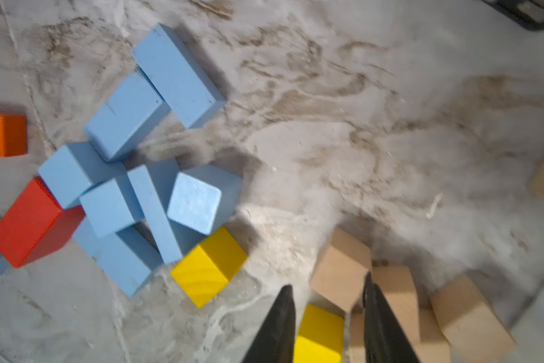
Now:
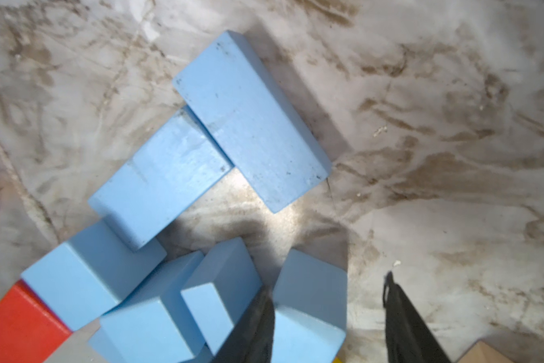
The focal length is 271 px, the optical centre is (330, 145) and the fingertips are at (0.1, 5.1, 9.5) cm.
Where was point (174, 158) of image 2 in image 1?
[130, 97]
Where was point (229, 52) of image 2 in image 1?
[160, 34]
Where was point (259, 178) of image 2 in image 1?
[177, 105]
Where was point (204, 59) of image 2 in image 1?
[147, 39]
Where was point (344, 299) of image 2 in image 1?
[239, 197]
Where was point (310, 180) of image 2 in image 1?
[206, 104]
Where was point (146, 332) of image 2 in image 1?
[106, 203]
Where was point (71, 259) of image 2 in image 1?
[66, 156]
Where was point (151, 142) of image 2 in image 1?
[118, 89]
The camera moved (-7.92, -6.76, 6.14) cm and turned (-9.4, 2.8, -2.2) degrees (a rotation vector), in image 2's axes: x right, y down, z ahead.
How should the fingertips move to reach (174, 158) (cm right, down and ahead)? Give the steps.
In image 1: (130, 97)
Lens distortion: small
Without the rotation = (130, 97) rotated by (9.4, -2.8, 2.2) degrees = (101, 38)
Disparity in y = 38 - 158 = -120 px
Pixels from centre = 38 - 145 = -107 px
Depth = (focal length * move down - pixels from centre * move ahead) / disparity = (271 * (-6.76) - (-107) * 6.14) / (-120) = (-1831.96 - (-656.98)) / (-120) = -1174.98 / (-120) = 9.8 cm
Right of the camera = (x - centre x) * depth / focal length = (174 - 330) * 9.8 / 271 = -5.6 cm
Down from the camera = (y - centre y) * depth / focal length = (158 - 145) * 9.8 / 271 = 0.5 cm
From the fingertips = (right, down, depth) - fingertips = (-5.6, 0.5, 9.8) - (0.1, 5.1, 9.5) = (-5.7, -4.6, 0.3) cm
Between the fingers? no
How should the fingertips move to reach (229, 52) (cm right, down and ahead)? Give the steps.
In image 1: (160, 34)
Lens distortion: small
Without the rotation = (160, 34) rotated by (9.4, -2.8, 2.2) degrees = (130, -35)
Disparity in x = 130 - 229 = -99 px
Pixels from centre = 130 - 330 = -200 px
Depth = (focal length * move right - pixels from centre * move ahead) / disparity = (271 * (-7.92) - (-200) * 6.14) / (-99) = (-2146.32 - (-1228)) / (-99) = -918.32 / (-99) = 9.3 cm
Right of the camera ≈ -3.5 cm
Down from the camera ≈ -3.0 cm
From the fingertips = (right, down, depth) - fingertips = (-3.5, -3.0, 9.3) - (0.1, 5.1, 9.5) = (-3.6, -8.1, -0.2) cm
Between the fingers? no
